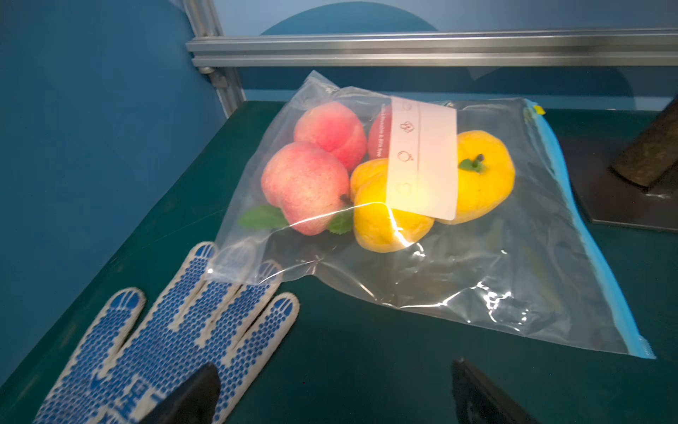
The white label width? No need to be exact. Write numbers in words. two inches
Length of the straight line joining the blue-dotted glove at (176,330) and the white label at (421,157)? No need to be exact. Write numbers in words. nine inches
